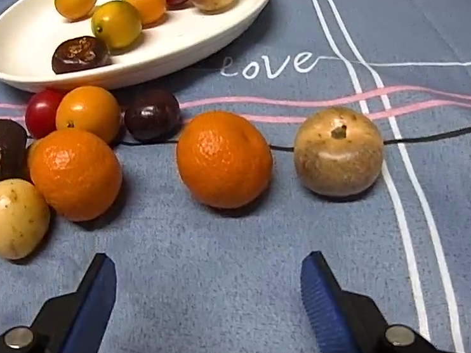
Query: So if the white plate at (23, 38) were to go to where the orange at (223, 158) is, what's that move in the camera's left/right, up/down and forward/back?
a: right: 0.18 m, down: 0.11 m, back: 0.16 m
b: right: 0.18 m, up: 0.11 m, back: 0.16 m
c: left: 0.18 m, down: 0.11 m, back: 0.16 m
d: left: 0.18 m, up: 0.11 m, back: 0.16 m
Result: a
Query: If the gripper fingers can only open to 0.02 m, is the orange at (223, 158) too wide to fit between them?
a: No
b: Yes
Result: b
